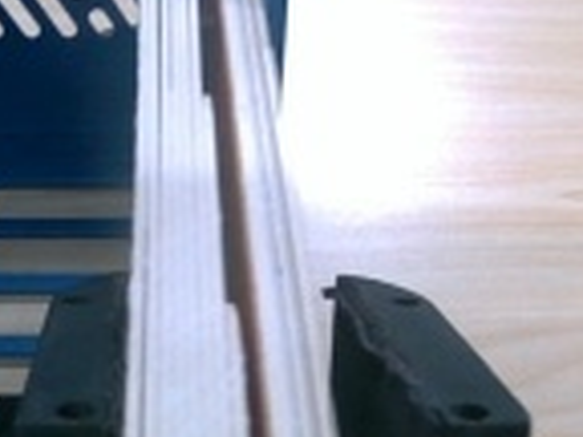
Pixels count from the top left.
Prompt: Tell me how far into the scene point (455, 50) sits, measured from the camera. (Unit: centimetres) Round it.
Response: ~37 cm

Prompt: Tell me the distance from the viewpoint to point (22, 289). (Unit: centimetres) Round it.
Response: ~24 cm

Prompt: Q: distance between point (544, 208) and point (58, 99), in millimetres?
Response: ~161 mm

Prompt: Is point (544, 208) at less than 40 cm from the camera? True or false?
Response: True

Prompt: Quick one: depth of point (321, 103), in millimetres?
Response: ~336 mm

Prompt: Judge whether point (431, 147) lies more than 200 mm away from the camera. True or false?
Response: True

